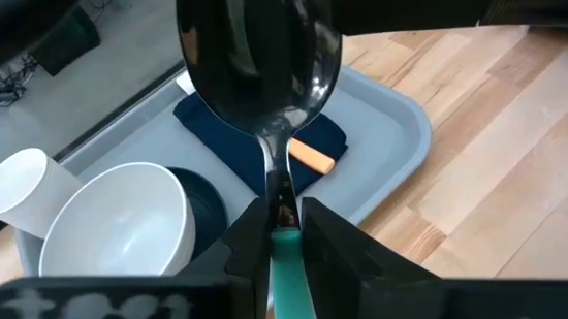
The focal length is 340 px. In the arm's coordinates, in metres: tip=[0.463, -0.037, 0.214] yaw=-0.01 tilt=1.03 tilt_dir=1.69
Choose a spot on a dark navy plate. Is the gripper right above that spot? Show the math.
Dark navy plate: at (204, 199)
Where the gripper would land: (289, 214)
Offset right in the image ≈ -0.112 m
Offset up in the image ≈ 0.132 m
Image right, in the arm's axes = (cos(yaw), sin(yaw)) = (cos(-0.01), sin(-0.01)) = (1.000, -0.010)
Image up, in the arm's axes = (-sin(yaw), cos(yaw)) = (0.010, 1.000)
Move = offset right × image right + offset up × image up = -0.112 × (1.000, -0.010) + 0.132 × (0.010, 1.000) = (-0.111, 0.133) m
New position = tip + move = (0.463, -0.037) + (-0.111, 0.133) = (0.352, 0.096) m
Length of the move = √((-0.111)² + 0.133²) = 0.173 m
Lined up (within 0.02 m)? 0.173 ≥ 0.02, so no
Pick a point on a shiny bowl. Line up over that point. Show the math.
Shiny bowl: at (261, 51)
Where the gripper would land: (289, 214)
Offset right in the image ≈ 0.002 m
Offset up in the image ≈ 0.023 m
Image right, in the arm's axes = (cos(yaw), sin(yaw)) = (cos(-0.01), sin(-0.01)) = (1.000, -0.010)
Image up, in the arm's axes = (-sin(yaw), cos(yaw)) = (0.010, 1.000)
Move = offset right × image right + offset up × image up = 0.002 × (1.000, -0.010) + 0.023 × (0.010, 1.000) = (0.002, 0.023) m
New position = tip + move = (0.463, -0.037) + (0.002, 0.023) = (0.465, -0.014) m
Length of the move = √(0.002² + 0.023²) = 0.023 m
Lined up to begin with (within 0.02 m)? 0.023 ≥ 0.02, so no
